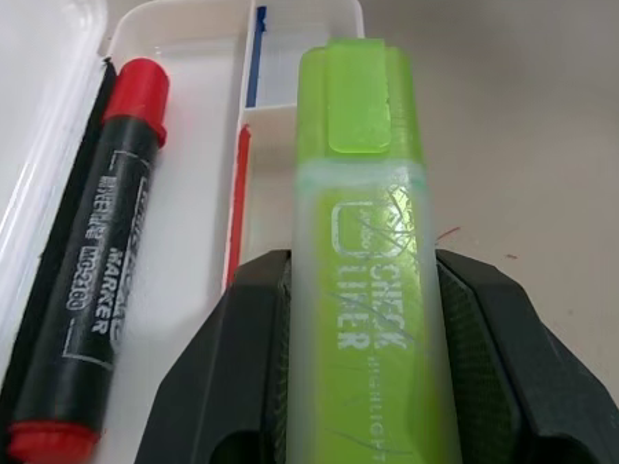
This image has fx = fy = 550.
The green highlighter at (365,314) lies at roughly 8.0 cm from the camera.
Point (432,263) lies at roughly 8.8 cm from the camera.
Point (101,441) lies at roughly 11.7 cm from the camera.
